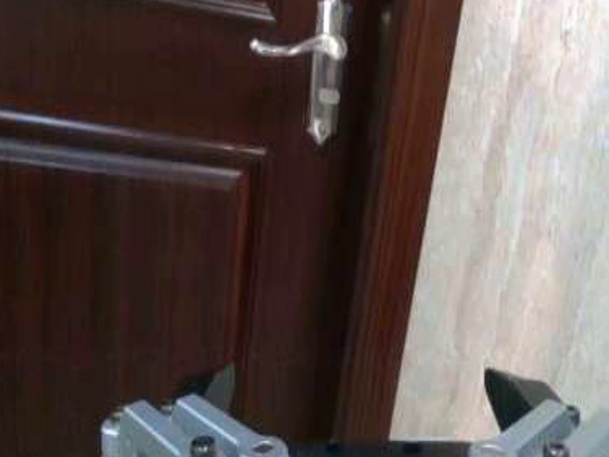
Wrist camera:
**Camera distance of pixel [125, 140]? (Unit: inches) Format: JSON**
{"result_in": 29.4}

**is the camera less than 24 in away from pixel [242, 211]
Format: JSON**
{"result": false}

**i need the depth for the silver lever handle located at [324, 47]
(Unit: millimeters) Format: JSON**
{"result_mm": 725}

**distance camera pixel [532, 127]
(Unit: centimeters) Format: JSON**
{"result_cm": 70.2}

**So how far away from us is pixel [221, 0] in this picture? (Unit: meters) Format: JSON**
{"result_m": 0.709}

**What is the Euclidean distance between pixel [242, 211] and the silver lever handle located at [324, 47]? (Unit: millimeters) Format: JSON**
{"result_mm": 215}

